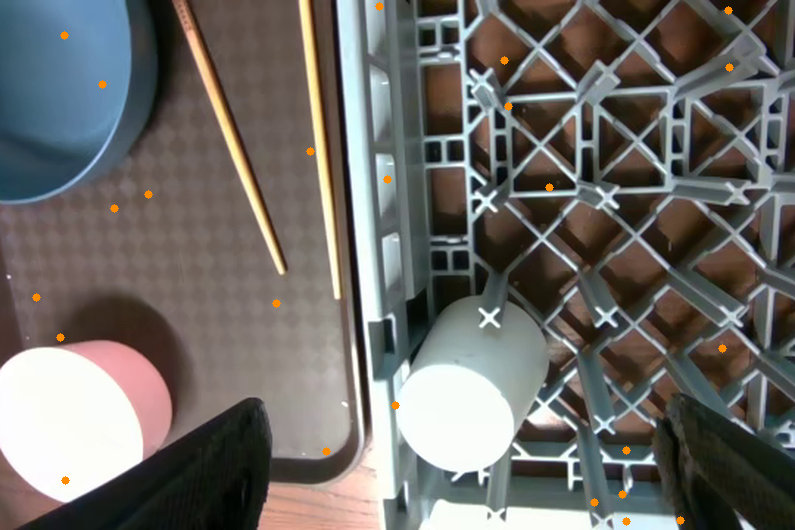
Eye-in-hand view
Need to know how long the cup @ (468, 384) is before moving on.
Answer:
9.6 cm
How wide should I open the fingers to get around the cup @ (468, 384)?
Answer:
6.4 cm
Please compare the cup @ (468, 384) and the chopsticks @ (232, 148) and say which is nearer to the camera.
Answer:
the cup
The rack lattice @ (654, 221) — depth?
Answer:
29.0 cm
